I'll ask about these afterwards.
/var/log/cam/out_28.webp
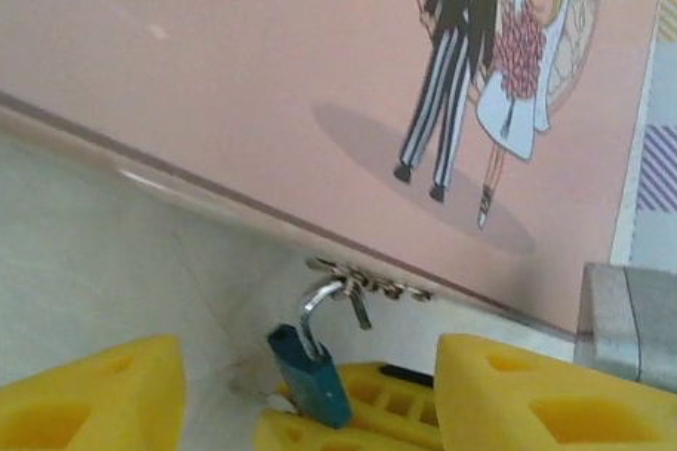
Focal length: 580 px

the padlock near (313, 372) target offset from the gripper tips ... Right by 0 cm; down by 5 cm; forward by 5 cm
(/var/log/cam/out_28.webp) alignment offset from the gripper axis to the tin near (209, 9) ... Left by 1 cm; up by 5 cm
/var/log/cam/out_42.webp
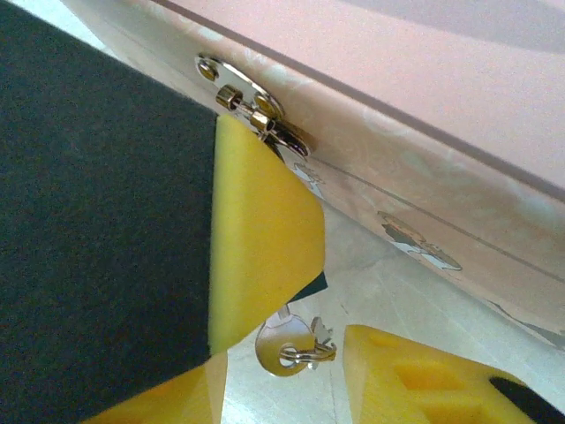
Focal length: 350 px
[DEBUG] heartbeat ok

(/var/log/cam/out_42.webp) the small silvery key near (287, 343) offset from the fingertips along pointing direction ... 1 cm
